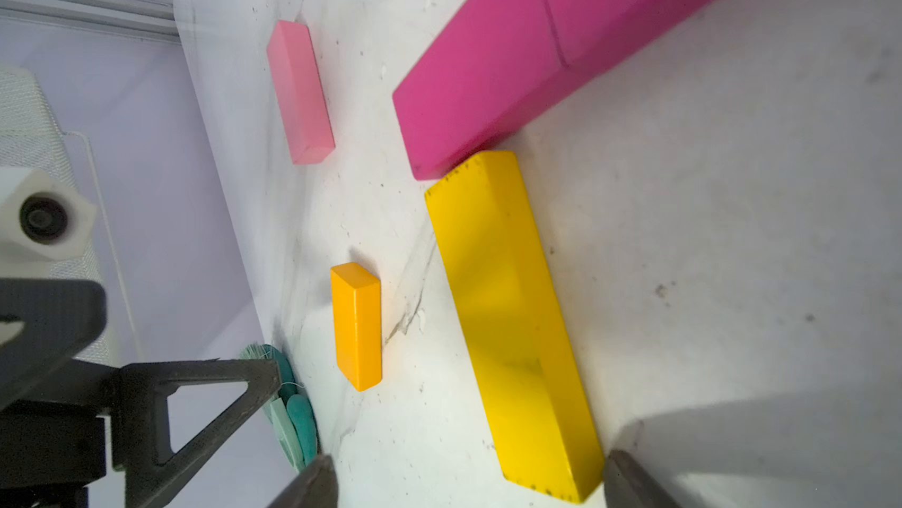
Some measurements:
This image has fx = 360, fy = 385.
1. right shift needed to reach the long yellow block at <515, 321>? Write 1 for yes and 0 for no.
1
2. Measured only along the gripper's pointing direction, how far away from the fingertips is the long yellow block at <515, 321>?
2.1 centimeters along the approach axis.
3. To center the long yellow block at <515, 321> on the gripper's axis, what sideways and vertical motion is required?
The gripper should go 1.3 centimeters to the right and 3.1 centimeters up.
